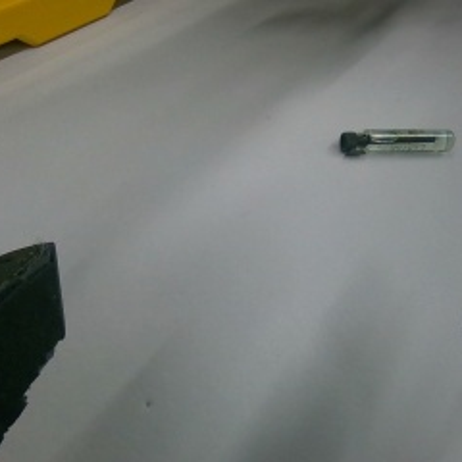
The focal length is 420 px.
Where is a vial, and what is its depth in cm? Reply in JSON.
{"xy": [397, 143], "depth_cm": 18.4}
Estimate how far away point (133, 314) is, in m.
0.136
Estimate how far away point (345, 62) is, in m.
0.232
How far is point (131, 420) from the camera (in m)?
0.118
